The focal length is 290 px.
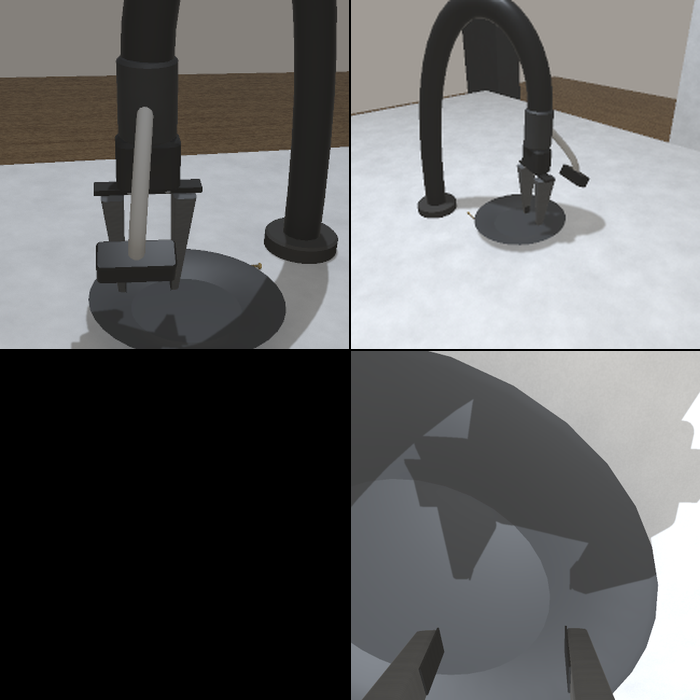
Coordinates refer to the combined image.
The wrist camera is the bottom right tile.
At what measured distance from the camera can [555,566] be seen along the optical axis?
0.118 meters

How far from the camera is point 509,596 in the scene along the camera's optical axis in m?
0.131

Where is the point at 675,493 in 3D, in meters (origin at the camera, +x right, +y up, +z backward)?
(0.058, 0.012, -0.106)

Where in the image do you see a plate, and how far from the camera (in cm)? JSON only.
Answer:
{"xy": [463, 533], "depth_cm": 11.8}

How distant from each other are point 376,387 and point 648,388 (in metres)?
0.082

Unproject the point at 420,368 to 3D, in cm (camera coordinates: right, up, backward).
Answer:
(-2.8, 4.2, -7.8)

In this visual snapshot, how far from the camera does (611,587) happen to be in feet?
0.368

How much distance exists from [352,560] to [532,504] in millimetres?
85

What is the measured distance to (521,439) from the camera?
0.087 metres

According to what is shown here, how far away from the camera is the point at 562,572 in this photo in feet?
0.390

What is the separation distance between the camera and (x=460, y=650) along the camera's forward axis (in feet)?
0.498

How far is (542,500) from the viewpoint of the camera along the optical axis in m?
0.100

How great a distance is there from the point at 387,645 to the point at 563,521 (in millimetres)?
118

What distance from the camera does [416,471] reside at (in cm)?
10.5
